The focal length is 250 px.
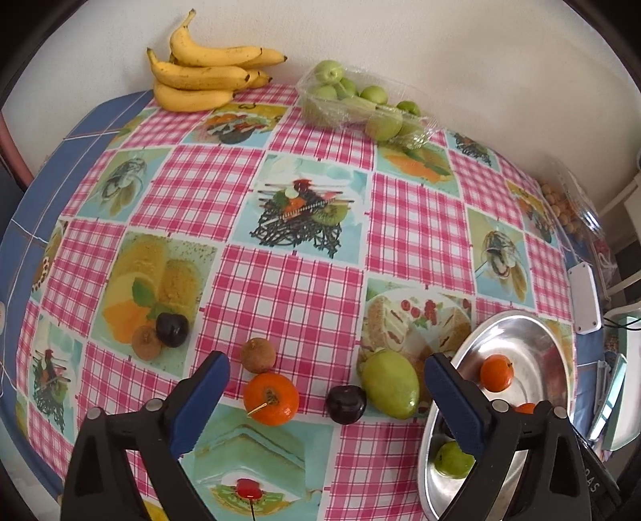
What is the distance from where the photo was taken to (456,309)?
0.210m

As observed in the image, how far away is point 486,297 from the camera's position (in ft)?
0.724

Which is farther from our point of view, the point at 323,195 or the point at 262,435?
the point at 323,195

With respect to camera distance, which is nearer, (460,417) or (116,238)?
(460,417)

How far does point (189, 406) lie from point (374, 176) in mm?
265

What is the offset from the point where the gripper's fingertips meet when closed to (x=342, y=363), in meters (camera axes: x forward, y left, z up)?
(0.051, -0.014, -0.028)

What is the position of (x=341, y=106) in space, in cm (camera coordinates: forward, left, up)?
(22.4, -1.8, 19.8)

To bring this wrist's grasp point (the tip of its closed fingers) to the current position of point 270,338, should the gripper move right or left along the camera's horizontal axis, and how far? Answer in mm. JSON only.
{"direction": "left", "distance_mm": 41}

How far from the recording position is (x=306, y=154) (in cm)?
25.0

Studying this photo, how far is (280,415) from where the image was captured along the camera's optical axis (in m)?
0.136

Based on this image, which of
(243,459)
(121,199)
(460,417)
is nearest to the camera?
(460,417)

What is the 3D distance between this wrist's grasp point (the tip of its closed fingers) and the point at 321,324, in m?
0.059

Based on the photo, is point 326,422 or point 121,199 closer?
point 326,422

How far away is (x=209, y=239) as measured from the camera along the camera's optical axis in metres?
0.201

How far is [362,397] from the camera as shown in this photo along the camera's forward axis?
156 mm

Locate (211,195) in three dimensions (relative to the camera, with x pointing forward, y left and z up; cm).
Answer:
(21.7, 11.4, 8.7)

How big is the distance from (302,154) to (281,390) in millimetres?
236

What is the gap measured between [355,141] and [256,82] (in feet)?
0.676

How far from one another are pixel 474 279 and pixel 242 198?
25.1 cm

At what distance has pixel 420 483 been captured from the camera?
0.123 m

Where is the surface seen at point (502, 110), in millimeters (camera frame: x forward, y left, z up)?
(267, -315, 304)

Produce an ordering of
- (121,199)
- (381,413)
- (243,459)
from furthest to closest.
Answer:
(121,199) → (381,413) → (243,459)

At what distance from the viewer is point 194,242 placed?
197mm

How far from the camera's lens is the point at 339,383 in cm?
17.6

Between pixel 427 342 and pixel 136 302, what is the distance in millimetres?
259

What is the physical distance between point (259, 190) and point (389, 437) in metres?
0.252

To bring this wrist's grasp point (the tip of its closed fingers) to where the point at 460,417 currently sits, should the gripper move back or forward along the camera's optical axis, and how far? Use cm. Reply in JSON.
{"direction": "back", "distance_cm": 6.0}
